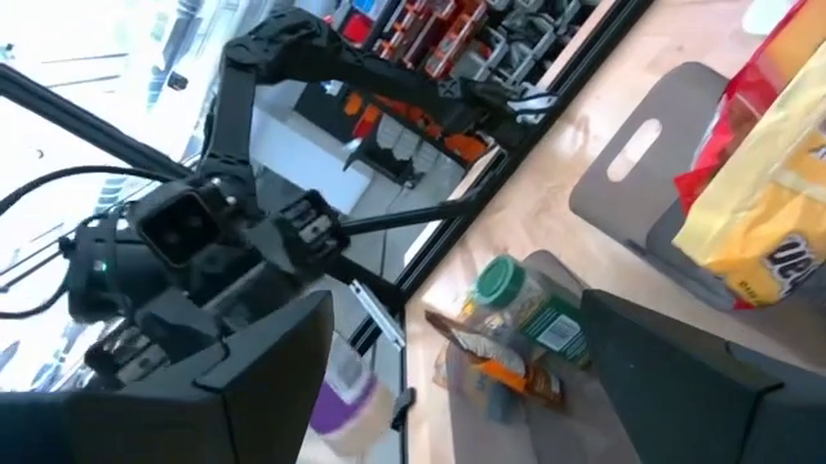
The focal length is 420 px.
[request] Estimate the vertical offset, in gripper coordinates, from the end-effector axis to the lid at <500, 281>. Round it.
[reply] 0.09 m down
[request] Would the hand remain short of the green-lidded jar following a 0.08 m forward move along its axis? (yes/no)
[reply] yes
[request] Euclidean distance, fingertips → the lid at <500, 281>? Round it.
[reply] 0.21 m
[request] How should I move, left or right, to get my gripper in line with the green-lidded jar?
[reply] right
